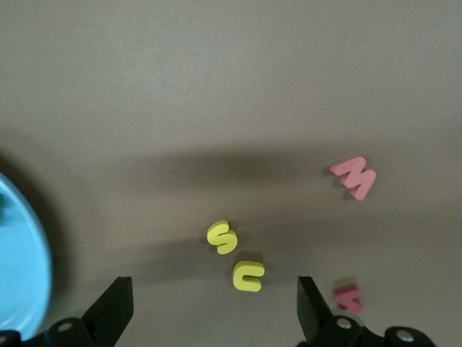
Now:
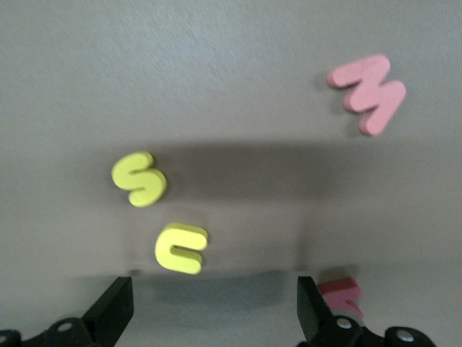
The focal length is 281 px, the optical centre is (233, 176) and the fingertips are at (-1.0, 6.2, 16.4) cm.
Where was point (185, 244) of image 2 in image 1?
[251, 274]
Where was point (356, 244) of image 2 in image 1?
[356, 263]
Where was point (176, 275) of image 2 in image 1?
[246, 293]
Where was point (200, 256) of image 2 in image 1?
[260, 280]
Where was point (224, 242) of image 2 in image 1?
[274, 270]
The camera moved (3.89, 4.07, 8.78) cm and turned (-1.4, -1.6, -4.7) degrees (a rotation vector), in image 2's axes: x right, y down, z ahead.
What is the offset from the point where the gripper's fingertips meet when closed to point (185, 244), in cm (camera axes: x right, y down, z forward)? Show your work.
Match in image 1: (251, 274)
Lens distortion: small
Corrected for the turn = (251, 274) rotated by (1.4, 1.6, 4.7) degrees = (251, 268)
Disparity in x = 251 - 185 = 66 px
Pixels from centre = 251 - 233 = 18 px
Depth = (focal length × move right - pixels from centre × move ahead) / disparity = (281 × 3.89 - 18 × 8.78) / 66 = (1093.09 - 158.04) / 66 = 935.05 / 66 = 14.2 cm
Right of the camera = (x - centre x) × depth / focal length = (185 - 233) × 14.2 / 281 = -2.4 cm
Down from the camera = (y - centre y) × depth / focal length = (244 - 176) × 14.2 / 281 = 3.4 cm
Offset = (right, down, depth) - fingertips = (-2.4, 3.4, 14.2) - (-1.0, 6.2, 16.4) = (-1.4, -2.8, -2.2) cm
If I closed now, would that point be between the fingertips? no
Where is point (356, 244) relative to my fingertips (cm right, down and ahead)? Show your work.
Match in image 1: (356, 263)
Lens distortion: small
Corrected for the turn = (356, 263) rotated by (1.4, 1.6, 4.7) degrees = (357, 267)
Disparity in y = 267 - 244 = 23 px
Pixels from centre = 267 - 176 = 91 px
Depth = (focal length × move down - pixels from centre × move ahead) / disparity = (281 × 4.07 - 91 × 8.78) / 23 = (1143.67 - 798.98) / 23 = 344.69 / 23 = 15.0 cm
Right of the camera = (x - centre x) × depth / focal length = (356 - 233) × 15.0 / 281 = 6.6 cm
Down from the camera = (y - centre y) × depth / focal length = (244 - 176) × 15.0 / 281 = 3.6 cm
Offset = (right, down, depth) - fingertips = (6.6, 3.6, 15.0) - (-1.0, 6.2, 16.4) = (7.6, -2.6, -1.4) cm
If I closed now, would that point be between the fingertips? no
